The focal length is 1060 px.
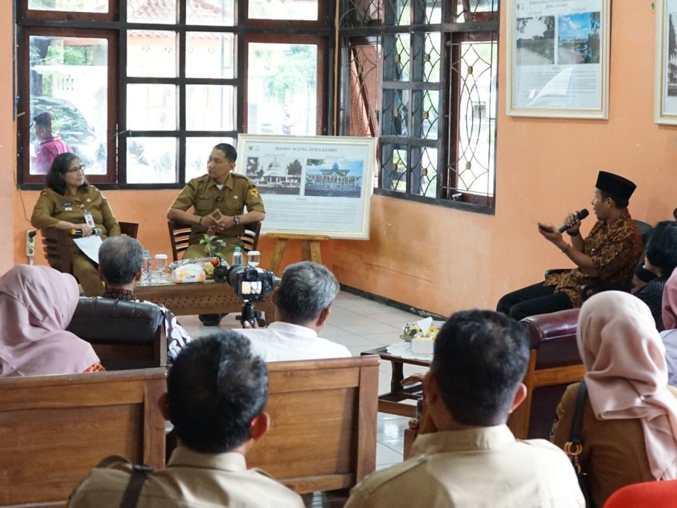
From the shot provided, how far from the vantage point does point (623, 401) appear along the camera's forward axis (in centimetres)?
264

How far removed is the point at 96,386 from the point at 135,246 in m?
1.45

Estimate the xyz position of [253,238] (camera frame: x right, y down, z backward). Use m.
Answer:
(-0.61, -0.11, -7.64)

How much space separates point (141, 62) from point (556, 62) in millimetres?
3565

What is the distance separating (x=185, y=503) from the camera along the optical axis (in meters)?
1.75

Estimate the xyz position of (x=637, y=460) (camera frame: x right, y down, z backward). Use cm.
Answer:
(74, 51, -263)

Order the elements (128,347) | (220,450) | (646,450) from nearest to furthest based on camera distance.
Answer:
1. (220,450)
2. (646,450)
3. (128,347)

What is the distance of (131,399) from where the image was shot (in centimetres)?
296

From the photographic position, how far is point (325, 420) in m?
3.20

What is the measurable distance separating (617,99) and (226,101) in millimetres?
3782

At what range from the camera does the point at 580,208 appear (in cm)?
659

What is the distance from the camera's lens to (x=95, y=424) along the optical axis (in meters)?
2.95

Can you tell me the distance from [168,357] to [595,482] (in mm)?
1786

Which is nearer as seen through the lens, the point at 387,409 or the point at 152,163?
the point at 387,409

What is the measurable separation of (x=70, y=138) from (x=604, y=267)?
4.64 m

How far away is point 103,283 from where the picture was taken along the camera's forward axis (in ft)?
23.4

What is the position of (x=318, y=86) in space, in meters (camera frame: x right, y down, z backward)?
(-0.18, -1.46, -9.27)

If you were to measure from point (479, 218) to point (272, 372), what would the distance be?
4633 mm

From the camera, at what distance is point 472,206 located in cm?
760

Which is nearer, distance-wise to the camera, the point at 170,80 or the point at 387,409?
the point at 387,409

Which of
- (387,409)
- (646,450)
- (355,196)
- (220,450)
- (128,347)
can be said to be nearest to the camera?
(220,450)

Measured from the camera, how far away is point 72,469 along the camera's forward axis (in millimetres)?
2929

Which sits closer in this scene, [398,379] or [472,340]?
[472,340]
